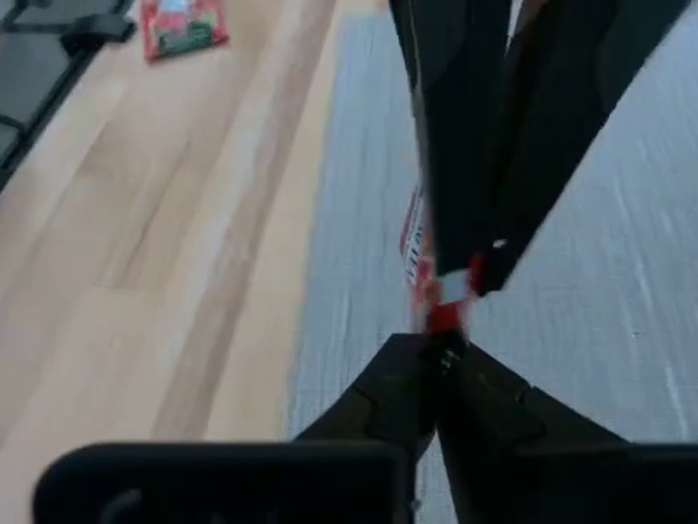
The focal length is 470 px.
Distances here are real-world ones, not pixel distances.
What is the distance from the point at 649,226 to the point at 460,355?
20.5 cm

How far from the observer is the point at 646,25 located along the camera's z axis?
0.061 m

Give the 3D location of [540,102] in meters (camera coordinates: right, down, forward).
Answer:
(0.028, -0.023, 0.066)

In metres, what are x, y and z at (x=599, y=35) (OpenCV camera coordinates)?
(0.034, -0.031, 0.062)

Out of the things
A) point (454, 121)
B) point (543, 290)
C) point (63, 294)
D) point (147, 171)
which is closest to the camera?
point (454, 121)

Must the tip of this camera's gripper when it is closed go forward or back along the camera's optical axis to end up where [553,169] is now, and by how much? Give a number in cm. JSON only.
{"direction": "back", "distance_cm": 3.8}

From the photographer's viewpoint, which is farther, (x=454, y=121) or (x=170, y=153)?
(x=170, y=153)

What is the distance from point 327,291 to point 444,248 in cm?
17.1

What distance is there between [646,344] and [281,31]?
33.2 cm

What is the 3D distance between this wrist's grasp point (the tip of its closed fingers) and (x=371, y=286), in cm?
13.4

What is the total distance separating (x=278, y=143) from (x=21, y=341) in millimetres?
180

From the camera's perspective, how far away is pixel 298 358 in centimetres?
22.8

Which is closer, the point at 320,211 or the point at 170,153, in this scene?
the point at 320,211

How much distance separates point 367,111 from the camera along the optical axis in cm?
31.0

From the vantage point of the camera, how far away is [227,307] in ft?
0.816

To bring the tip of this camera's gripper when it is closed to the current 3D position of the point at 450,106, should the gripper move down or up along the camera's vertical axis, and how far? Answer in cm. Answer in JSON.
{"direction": "up", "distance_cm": 4.1}

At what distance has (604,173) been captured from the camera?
0.842 ft

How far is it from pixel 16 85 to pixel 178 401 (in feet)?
1.016

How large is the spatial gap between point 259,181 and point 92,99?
0.165 meters

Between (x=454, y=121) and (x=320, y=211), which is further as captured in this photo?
(x=320, y=211)

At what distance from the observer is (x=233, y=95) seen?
338mm

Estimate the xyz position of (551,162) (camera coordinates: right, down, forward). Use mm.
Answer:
(31, -15, 70)

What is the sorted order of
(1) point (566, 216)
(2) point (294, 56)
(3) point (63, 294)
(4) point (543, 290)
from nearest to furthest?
(4) point (543, 290)
(1) point (566, 216)
(3) point (63, 294)
(2) point (294, 56)

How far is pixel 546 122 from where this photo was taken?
0.221ft

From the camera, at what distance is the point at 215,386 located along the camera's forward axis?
22.7 centimetres

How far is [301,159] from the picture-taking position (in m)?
0.296

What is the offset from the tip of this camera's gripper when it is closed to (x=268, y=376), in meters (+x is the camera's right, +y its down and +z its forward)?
(-0.056, 0.036, 0.118)
